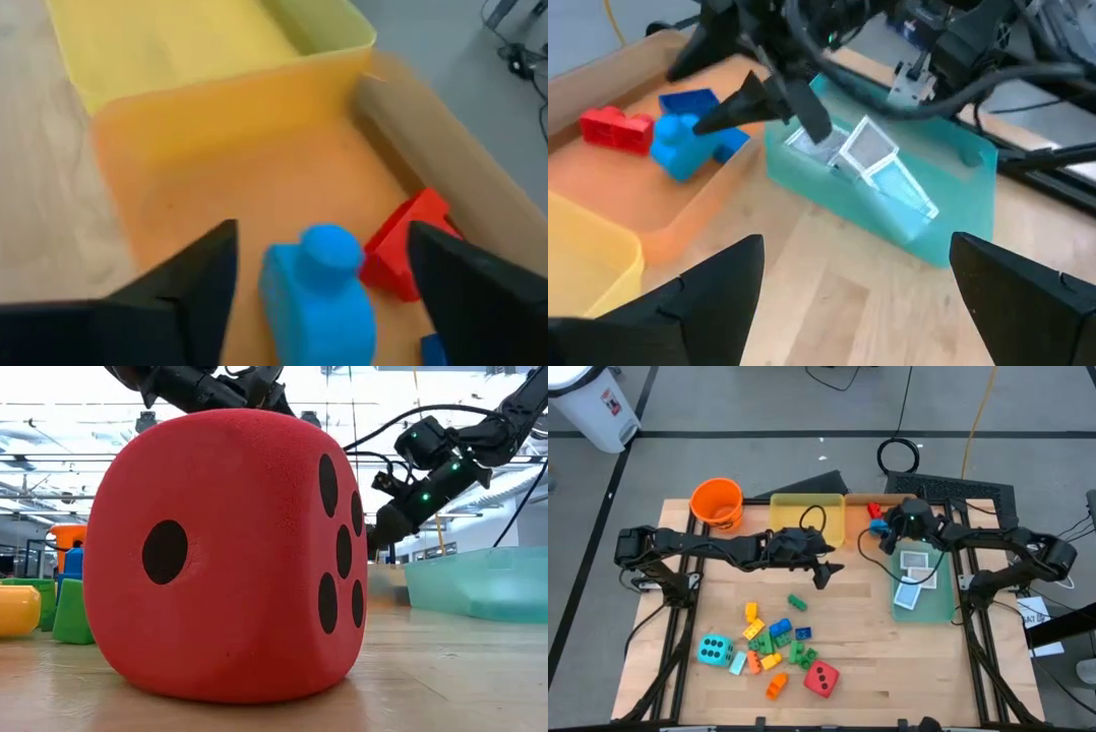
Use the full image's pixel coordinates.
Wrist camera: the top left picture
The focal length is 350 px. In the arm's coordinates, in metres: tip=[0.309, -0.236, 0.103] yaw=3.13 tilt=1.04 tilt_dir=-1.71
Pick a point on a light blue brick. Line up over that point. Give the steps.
Light blue brick: at (318, 286)
Where the gripper would land: (290, 294)
Gap right in the picture ≈ 0.010 m
Gap up in the picture ≈ 0.002 m
Picture right, in the arm's axes = (cos(yaw), sin(yaw)) = (cos(3.13), sin(3.13)) = (-1.000, 0.012)
Picture up, in the arm's axes = (-sin(yaw), cos(yaw)) = (-0.012, -1.000)
Move = gap right × picture right + gap up × picture up = 0.010 × (-1.000, 0.012) + 0.002 × (-0.012, -1.000) = (-0.010, -0.002) m
Target = tip + move = (0.309, -0.236) + (-0.010, -0.002) = (0.299, -0.238) m
Length of the move = √((-0.010)² + (-0.002)²) = 0.010 m
Lined up before the move (within 0.02 m)? 0.010 < 0.02, so yes
